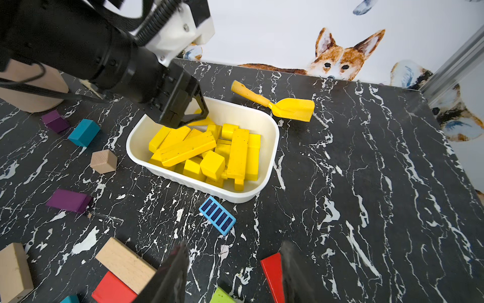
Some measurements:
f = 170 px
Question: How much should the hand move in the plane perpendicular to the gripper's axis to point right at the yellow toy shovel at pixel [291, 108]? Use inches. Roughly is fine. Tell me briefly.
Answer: 5 in right and 0 in up, roughly.

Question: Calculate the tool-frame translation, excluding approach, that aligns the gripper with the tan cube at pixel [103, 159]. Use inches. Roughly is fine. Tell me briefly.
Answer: It's 9 in left and 2 in down.

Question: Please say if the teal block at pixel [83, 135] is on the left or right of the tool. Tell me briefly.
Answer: Left, that's it.

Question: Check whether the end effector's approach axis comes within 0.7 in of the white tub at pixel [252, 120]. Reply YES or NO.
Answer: NO.

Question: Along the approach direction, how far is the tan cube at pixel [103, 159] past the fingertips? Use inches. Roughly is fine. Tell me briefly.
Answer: 8 in along the approach axis.

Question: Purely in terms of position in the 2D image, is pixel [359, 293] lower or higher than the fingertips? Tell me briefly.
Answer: In the 2D image, pixel [359, 293] appears lower than the fingertips.

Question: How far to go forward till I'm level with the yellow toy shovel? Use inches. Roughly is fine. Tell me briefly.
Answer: 13 in.

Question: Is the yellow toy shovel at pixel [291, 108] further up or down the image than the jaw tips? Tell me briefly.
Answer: The yellow toy shovel at pixel [291, 108] is further up in the image.

